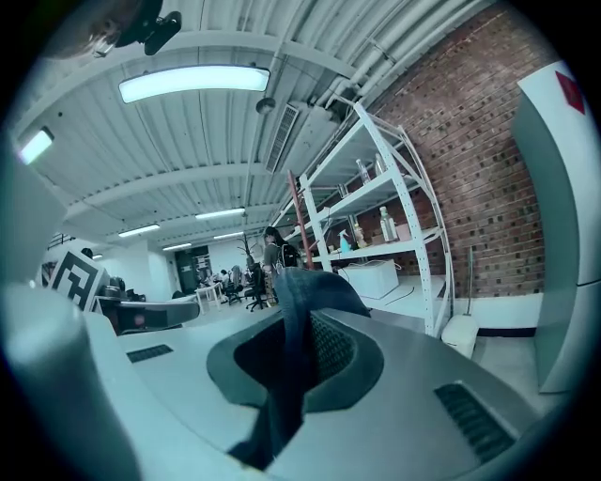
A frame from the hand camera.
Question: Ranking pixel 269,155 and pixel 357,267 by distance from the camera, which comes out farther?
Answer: pixel 269,155

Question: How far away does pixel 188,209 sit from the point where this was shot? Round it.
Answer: 3.2 meters

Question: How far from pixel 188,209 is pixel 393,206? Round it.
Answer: 4.4 meters

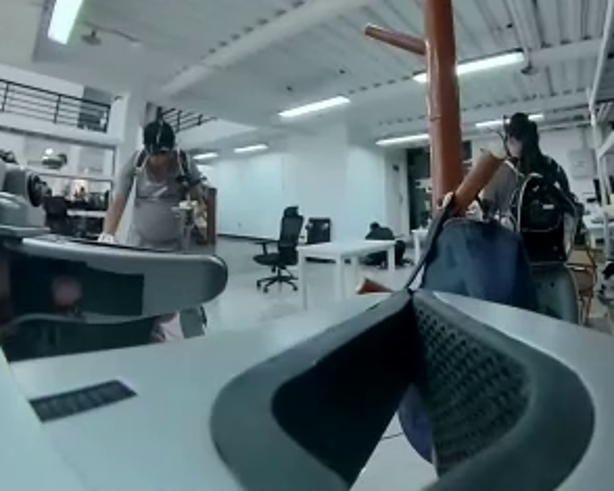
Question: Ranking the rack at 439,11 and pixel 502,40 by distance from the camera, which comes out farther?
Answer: pixel 502,40

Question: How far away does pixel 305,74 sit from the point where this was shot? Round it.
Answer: 3.8 meters

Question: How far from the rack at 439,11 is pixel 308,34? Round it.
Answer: 3.2 meters

